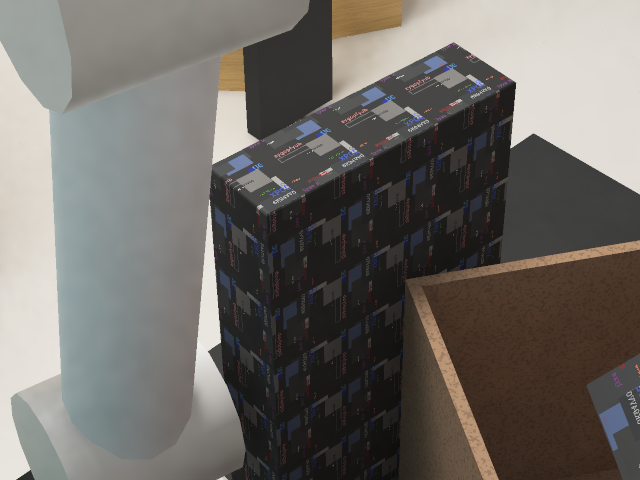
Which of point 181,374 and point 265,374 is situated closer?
point 181,374

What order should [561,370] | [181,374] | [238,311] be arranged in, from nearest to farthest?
[181,374] < [238,311] < [561,370]

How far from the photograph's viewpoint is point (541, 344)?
1.02 meters

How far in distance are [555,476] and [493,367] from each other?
139 millimetres

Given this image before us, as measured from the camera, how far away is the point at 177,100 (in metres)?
0.70

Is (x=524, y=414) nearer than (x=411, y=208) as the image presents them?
No

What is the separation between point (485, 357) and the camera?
1.02m

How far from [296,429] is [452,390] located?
0.15 metres

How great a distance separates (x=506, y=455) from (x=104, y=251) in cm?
41.7

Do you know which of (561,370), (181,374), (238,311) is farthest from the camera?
(561,370)

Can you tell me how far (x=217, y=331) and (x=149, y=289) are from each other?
132.9 centimetres

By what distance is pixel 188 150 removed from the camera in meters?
0.73

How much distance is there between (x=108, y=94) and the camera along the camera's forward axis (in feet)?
2.18

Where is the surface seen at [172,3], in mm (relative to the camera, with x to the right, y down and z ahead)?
(-60, -96, 635)

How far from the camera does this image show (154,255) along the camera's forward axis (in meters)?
0.79

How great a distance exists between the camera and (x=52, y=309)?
2.17 meters

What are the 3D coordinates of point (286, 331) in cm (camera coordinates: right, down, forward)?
(-2.0, 5.5, 94.9)

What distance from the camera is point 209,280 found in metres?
2.21

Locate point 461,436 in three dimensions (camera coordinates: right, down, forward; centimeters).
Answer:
(8.0, 11.1, 88.6)

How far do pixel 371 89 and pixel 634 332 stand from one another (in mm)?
246

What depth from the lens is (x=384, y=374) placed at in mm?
1049

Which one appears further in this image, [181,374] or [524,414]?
[524,414]

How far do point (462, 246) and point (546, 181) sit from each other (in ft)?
1.21
